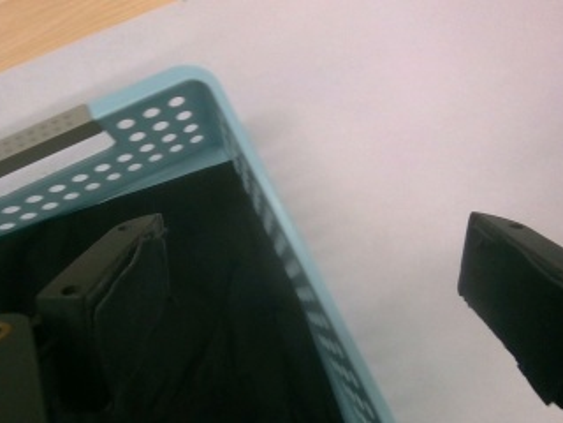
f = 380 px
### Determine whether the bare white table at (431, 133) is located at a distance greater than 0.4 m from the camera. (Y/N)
N

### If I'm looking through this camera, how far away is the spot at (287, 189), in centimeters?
approx. 27.1 cm

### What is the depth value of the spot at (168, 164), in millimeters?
approx. 261 mm

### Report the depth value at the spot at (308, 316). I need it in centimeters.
approx. 22.7 cm

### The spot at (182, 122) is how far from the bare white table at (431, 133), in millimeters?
approx. 179 mm

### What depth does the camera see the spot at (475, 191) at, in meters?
approx. 0.276 m

